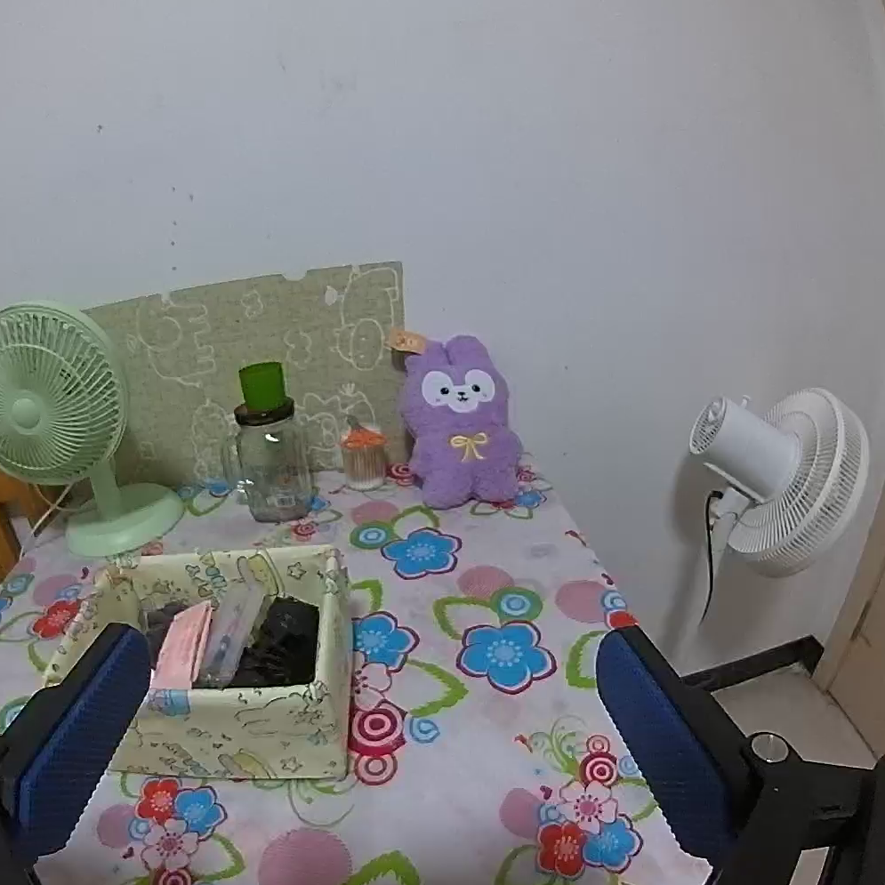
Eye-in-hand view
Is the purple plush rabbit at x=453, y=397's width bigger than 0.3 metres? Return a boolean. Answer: False
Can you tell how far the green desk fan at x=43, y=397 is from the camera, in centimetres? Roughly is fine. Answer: 49 centimetres.
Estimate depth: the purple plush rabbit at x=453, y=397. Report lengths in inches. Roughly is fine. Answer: 26 inches.
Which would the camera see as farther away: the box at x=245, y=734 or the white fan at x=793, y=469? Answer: The white fan.
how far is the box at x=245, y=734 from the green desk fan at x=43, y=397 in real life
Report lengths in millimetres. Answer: 405 millimetres.
